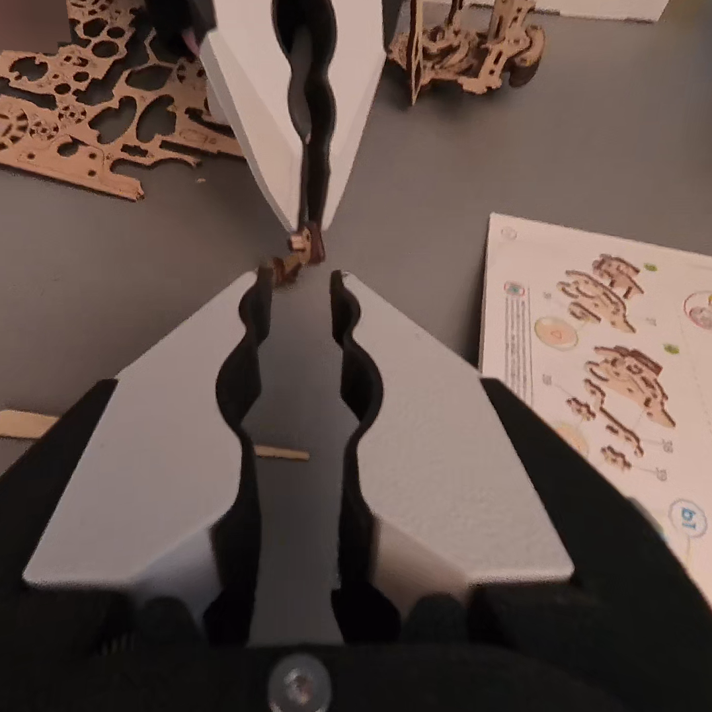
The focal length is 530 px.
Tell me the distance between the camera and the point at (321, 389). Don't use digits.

One hundred eighty-nine millimetres

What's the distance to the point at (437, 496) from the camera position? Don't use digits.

Seventy-six millimetres

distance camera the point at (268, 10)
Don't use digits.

One hundred fifty-four millimetres

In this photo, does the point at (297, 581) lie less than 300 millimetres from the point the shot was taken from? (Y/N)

Y

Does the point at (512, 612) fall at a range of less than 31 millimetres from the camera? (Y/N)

N

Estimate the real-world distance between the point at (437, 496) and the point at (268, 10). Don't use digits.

One hundred fifty-three millimetres

